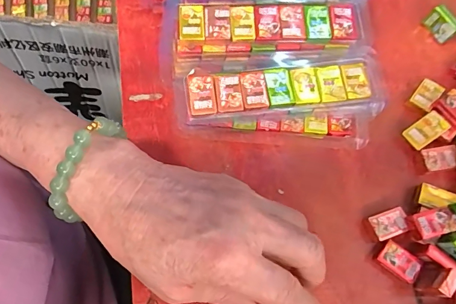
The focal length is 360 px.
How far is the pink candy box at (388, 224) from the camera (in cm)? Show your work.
Opposite edges: (371, 228), (407, 216)
True size ≈ 2.5 cm
Size in the image = sqrt((407 - 371)^2 + (228 - 216)^2) = 38 px
Depth = focal length * true size / size in the image = 360 * 2.5 / 38 = 23.7 cm
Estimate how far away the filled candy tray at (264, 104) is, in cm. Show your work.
Opposite edges: (173, 89), (385, 103)
True size ≈ 14.7 cm
Size in the image = sqrt((385 - 173)^2 + (103 - 89)^2) = 212 px
Depth = focal length * true size / size in the image = 360 * 14.7 / 212 = 25.0 cm
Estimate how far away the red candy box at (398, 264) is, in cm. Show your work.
Opposite edges: (381, 249), (418, 275)
True size ≈ 2.9 cm
Size in the image = sqrt((418 - 381)^2 + (275 - 249)^2) = 45 px
Depth = focal length * true size / size in the image = 360 * 2.9 / 45 = 23.2 cm
